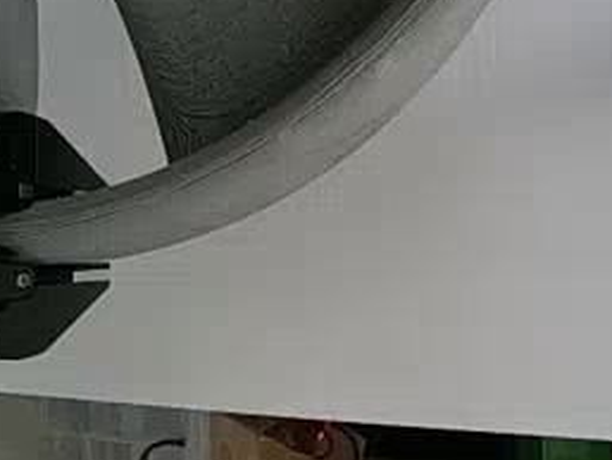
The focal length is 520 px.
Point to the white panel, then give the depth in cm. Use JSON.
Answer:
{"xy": [475, 303], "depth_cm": 35.1}

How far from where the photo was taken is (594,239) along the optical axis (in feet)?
1.085

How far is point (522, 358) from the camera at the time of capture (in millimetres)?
339

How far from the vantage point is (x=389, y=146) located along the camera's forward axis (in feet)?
1.237

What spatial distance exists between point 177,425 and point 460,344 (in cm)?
53.4

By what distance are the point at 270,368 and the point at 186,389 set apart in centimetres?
7.5

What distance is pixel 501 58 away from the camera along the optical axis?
35.7 cm

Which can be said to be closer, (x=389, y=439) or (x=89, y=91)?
(x=89, y=91)

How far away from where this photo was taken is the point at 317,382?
1.247ft

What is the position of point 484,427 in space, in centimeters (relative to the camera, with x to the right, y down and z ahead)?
(12.1, 13.4, 34.2)

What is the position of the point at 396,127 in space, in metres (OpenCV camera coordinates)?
(0.066, -0.075, 0.377)

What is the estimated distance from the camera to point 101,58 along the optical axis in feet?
1.527

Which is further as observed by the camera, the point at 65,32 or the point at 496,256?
the point at 65,32

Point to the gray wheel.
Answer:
[286, 148]

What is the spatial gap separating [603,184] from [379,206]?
0.149m

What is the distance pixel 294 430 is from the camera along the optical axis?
0.779m

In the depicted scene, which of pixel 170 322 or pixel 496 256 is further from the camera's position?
pixel 170 322

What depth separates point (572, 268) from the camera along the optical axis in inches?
13.13

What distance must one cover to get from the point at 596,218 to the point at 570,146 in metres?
0.050
